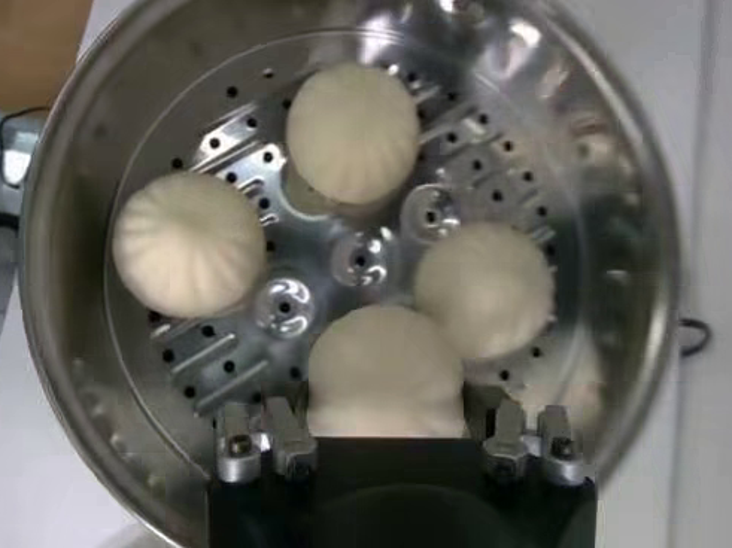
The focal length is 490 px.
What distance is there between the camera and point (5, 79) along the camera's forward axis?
1090mm

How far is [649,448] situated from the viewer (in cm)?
44.3

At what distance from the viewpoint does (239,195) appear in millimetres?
253

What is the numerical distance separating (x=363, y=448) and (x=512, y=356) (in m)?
0.154

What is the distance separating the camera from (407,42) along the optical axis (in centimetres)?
29.8

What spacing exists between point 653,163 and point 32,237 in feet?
0.936

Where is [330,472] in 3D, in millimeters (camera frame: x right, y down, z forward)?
(-11, 60, 147)

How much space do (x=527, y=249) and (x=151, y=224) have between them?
0.188 metres

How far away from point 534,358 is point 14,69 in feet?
4.312

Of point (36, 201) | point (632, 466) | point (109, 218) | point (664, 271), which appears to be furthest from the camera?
point (632, 466)

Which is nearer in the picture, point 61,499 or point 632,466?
point 61,499

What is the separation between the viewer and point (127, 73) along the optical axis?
230 millimetres

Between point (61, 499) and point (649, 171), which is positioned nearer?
point (649, 171)

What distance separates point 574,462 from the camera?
146 millimetres

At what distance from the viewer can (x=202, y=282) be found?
9.11 inches

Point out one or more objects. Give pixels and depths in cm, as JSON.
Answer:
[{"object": "held baozi", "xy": [383, 373], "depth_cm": 21.4}, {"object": "others", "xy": [188, 243], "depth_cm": 22.7}]

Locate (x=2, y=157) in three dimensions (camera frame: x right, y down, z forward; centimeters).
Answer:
(-70.9, -22.8, 93.8)

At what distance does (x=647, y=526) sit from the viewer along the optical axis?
43.4cm
